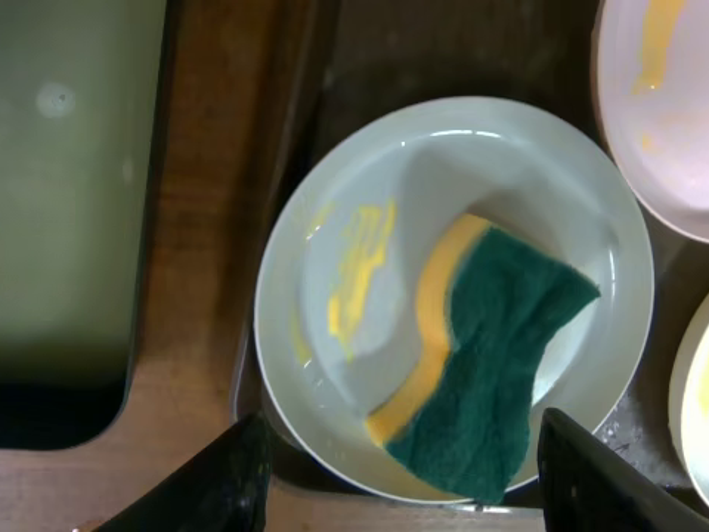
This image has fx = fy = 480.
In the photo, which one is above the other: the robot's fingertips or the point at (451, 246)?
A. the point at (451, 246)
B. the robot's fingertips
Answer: A
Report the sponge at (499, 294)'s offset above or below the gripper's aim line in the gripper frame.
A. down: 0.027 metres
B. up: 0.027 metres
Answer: A
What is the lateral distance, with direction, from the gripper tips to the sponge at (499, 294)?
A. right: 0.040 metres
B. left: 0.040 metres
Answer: A
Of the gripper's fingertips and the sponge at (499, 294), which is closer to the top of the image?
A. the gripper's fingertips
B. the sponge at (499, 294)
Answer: B
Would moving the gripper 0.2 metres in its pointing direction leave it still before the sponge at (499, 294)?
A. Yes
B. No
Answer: B
